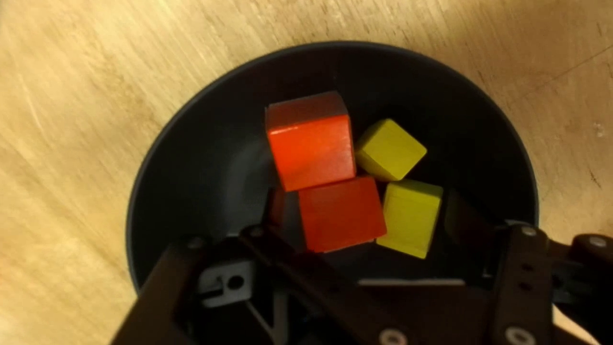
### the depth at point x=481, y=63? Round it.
~0.19 m

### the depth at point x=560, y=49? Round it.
~0.19 m

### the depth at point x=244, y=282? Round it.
~0.12 m

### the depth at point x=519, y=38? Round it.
~0.19 m

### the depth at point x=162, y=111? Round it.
~0.19 m

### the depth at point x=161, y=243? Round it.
~0.15 m

